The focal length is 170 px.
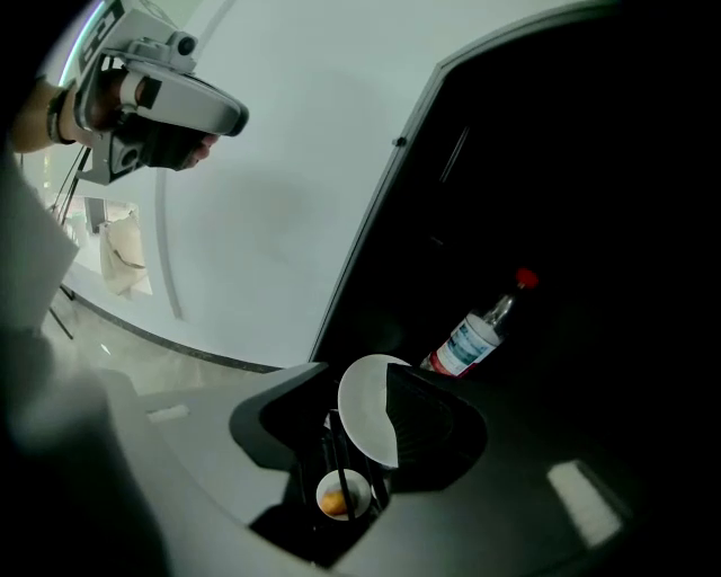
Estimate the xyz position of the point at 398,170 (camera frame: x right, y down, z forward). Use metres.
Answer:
(0.030, -0.091, 0.120)

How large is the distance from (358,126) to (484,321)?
44.8 cm

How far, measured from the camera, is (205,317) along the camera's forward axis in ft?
1.64

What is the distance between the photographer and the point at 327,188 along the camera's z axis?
0.37 metres

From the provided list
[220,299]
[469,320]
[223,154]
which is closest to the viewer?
[469,320]

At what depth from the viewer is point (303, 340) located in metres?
0.64

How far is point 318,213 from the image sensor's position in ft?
1.30

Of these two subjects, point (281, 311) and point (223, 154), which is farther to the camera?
point (281, 311)

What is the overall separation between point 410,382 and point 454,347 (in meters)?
0.15

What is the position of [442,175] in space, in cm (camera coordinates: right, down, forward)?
(6.9, -9.4, 12.2)

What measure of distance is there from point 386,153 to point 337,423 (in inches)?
25.57

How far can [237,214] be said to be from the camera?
354mm

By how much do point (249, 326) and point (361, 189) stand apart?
0.59m

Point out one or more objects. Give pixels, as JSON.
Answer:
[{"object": "plate", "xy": [363, 420]}, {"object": "red cap", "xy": [526, 277]}]

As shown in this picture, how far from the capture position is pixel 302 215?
1.286 ft

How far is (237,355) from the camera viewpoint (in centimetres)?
64.2

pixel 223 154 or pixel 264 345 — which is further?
pixel 264 345

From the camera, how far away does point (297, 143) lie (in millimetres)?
300
